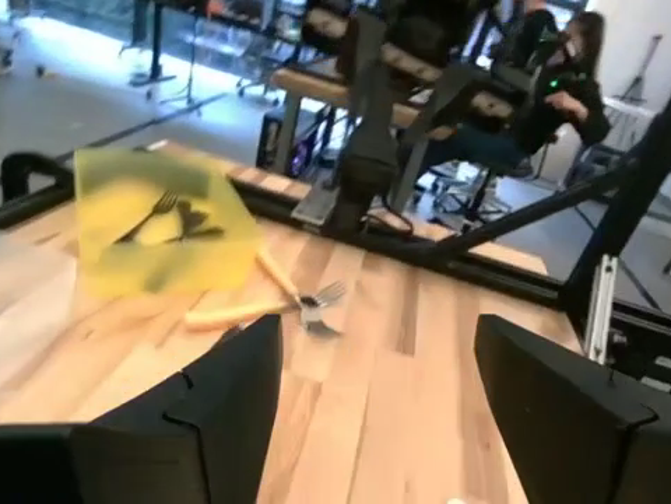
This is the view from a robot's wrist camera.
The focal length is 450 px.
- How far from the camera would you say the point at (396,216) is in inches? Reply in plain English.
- From the look of it, the point at (396,216) is 30.6 in from the camera.
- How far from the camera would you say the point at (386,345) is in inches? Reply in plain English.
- From the look of it, the point at (386,345) is 20.0 in from the camera.
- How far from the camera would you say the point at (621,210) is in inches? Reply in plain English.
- From the look of it, the point at (621,210) is 23.6 in from the camera.
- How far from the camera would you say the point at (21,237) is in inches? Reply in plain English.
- From the look of it, the point at (21,237) is 20.1 in from the camera.
